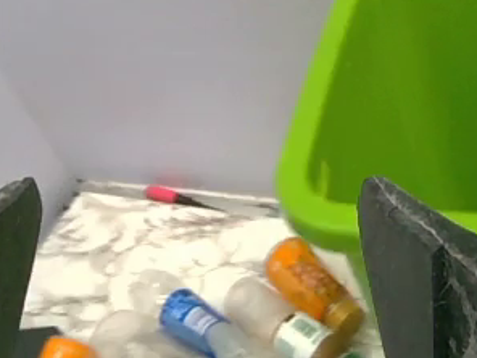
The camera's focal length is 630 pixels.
real length of the bottle at x=298, y=274 (cm): 12
estimated width of the bottle at x=298, y=274 (cm): 5
range to the bottle at x=298, y=274 (cm): 68
camera range to the label at x=187, y=316 (cm): 68
